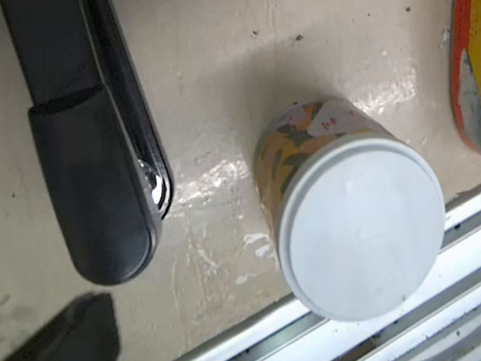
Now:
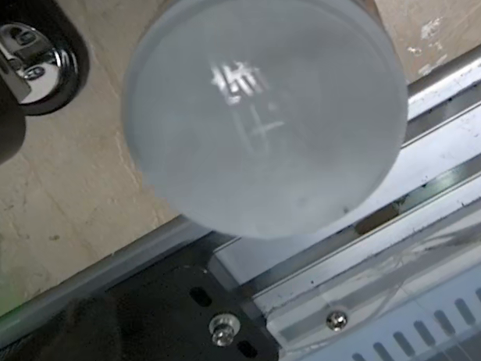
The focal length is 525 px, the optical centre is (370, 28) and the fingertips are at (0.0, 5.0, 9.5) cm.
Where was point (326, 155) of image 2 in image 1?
[398, 256]
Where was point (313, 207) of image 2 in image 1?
[384, 296]
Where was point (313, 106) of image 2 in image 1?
[396, 221]
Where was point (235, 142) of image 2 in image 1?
[349, 242]
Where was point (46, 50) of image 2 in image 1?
[155, 184]
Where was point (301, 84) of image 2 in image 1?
[392, 207]
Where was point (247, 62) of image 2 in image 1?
[367, 190]
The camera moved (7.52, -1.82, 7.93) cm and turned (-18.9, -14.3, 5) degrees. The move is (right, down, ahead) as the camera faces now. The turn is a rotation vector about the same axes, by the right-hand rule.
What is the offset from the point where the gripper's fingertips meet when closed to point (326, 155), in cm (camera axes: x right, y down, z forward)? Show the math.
Same point in image 1: (398, 256)
Lens distortion: small
With the camera's turn undone = (398, 256) rotated by (18.9, 14.3, -5) degrees = (539, 67)
Shift in x = 539 - 326 = 213 px
Pixels from centre = 539 - 370 = 169 px
Depth = (focal length * move right - pixels from centre * move ahead) / shift = (525 * 7.52 - 169 * 7.93) / 213 = (3948 - 1340.17) / 213 = 2607.83 / 213 = 12.2 cm
Right of the camera ~ -1.0 cm
Down from the camera ~ 2.8 cm
Offset = (right, down, depth) - fingertips = (-1.0, 2.8, 12.2) - (0.0, 5.0, 9.5) = (-1.0, -2.2, 2.7) cm
If I closed now, would that point be between the fingertips? no
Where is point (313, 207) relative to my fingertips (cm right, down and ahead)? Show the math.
Same point in image 1: (384, 296)
Lens distortion: small
With the camera's turn undone = (384, 296) rotated by (18.9, 14.3, -5) degrees = (526, 101)
Shift in x = 526 - 313 = 213 px
Pixels from centre = 526 - 370 = 156 px
Depth = (focal length * move right - pixels from centre * move ahead) / shift = (525 * 7.52 - 156 * 7.93) / 213 = (3948 - 1237.08) / 213 = 2710.92 / 213 = 12.7 cm
Right of the camera ~ -1.4 cm
Down from the camera ~ 4.1 cm
Offset = (right, down, depth) - fingertips = (-1.4, 4.1, 12.7) - (0.0, 5.0, 9.5) = (-1.4, -0.9, 3.2) cm
If I closed now, would that point be between the fingertips? no
